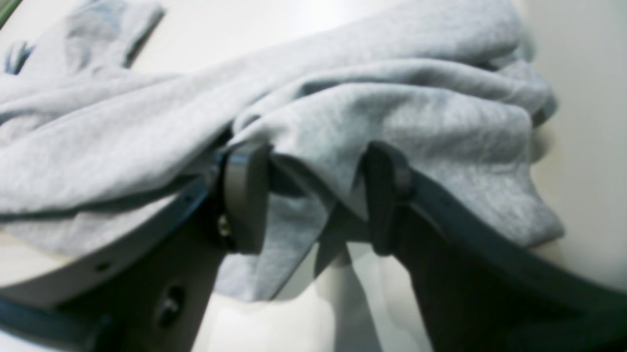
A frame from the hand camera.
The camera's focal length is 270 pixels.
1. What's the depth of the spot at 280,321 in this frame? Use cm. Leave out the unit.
14.0
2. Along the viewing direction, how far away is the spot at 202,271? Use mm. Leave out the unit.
78
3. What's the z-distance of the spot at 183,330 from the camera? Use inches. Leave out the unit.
2.8
